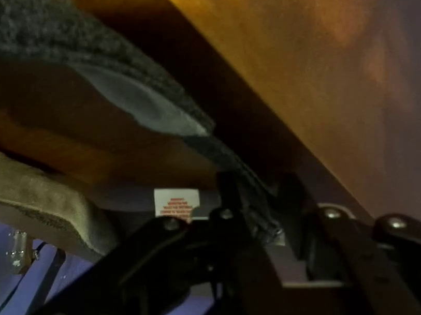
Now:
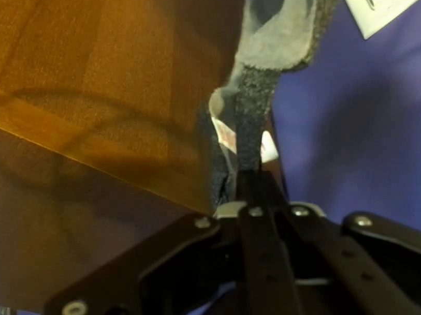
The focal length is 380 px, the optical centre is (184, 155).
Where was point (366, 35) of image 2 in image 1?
out of view
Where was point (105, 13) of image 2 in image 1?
out of view
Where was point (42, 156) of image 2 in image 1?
[262, 128]
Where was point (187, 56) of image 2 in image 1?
[393, 0]
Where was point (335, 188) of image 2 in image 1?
out of view
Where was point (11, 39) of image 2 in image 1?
out of view
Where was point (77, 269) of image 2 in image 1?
hidden
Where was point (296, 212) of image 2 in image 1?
on the gripper
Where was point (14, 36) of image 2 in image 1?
out of view
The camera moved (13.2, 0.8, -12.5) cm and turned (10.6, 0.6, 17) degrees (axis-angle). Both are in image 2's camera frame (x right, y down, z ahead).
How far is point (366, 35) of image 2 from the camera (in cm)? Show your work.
Same point in image 1: out of view, so can't triangulate
Estimated depth ≈ 46.9 cm
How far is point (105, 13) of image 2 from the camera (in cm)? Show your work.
Same point in image 1: out of view, so can't triangulate
Estimated depth ≈ 40.7 cm
